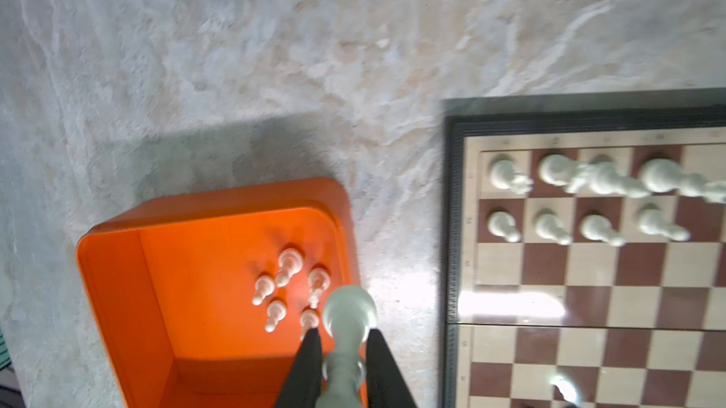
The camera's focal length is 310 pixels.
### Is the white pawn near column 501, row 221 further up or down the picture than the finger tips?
In the picture, the white pawn near column 501, row 221 appears further up.

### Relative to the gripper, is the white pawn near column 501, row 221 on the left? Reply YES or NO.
NO

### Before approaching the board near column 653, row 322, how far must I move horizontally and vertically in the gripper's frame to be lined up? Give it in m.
The alignment correction needed for the board near column 653, row 322 in the gripper's frame is 0.223 metres right and 0.103 metres down.

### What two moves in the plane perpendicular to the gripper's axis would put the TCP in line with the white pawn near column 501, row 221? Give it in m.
Move the gripper 0.109 metres right and 0.037 metres down.

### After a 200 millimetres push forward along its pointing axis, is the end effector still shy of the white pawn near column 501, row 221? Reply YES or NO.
NO

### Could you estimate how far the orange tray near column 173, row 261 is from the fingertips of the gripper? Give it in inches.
Distance is 8.9 inches.

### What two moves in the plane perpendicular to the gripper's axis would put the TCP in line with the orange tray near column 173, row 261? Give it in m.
Go 0.143 metres left and 0.100 metres down.

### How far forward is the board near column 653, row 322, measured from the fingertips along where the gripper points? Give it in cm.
Approx. 8.5 centimetres.

